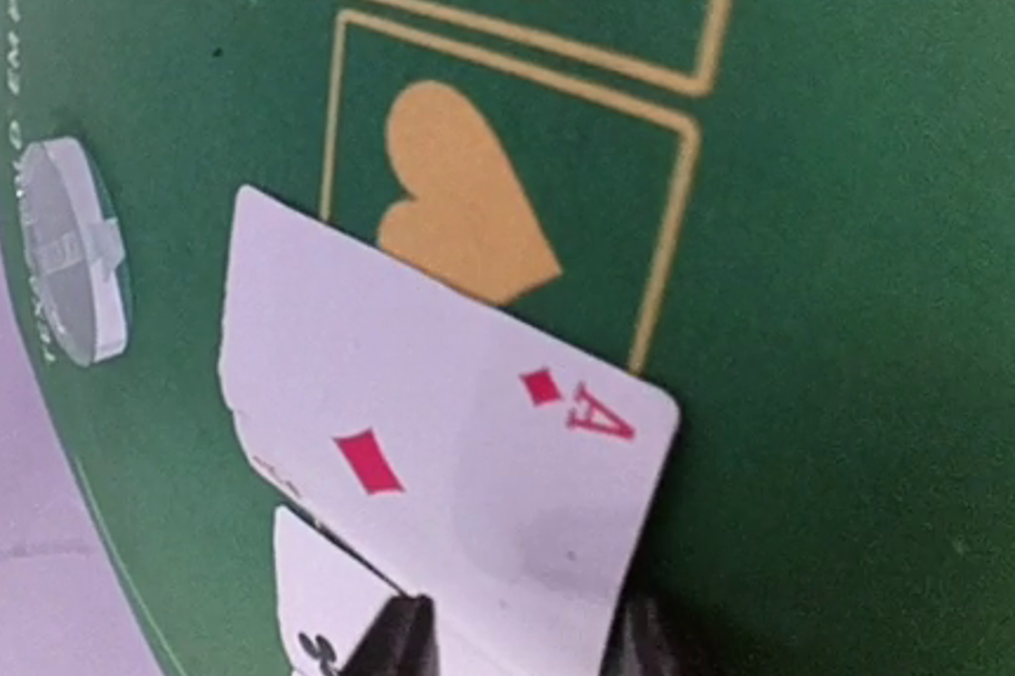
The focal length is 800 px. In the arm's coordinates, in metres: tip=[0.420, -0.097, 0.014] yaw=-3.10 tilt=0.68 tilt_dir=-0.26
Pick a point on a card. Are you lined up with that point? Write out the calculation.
Card: at (479, 455)
Spot straight below the gripper: (563, 599)
Offset right in the image: about -0.014 m
Offset up in the image: about 0.018 m
Image right, in the arm's axes = (cos(yaw), sin(yaw)) = (cos(-3.10), sin(-3.10)) = (-0.999, -0.042)
Image up, in the arm's axes = (-sin(yaw), cos(yaw)) = (0.042, -0.999)
Move = offset right * image right + offset up * image up = -0.014 * (-0.999, -0.042) + 0.018 * (0.042, -0.999) = (0.015, -0.017) m
New position = tip + move = (0.420, -0.097) + (0.015, -0.017) = (0.435, -0.114) m
Distance to move = sqrt(0.015^2 + (-0.017)^2) = 0.023 m
Lined up (within 0.02 m)? 0.023 >= 0.02, so no
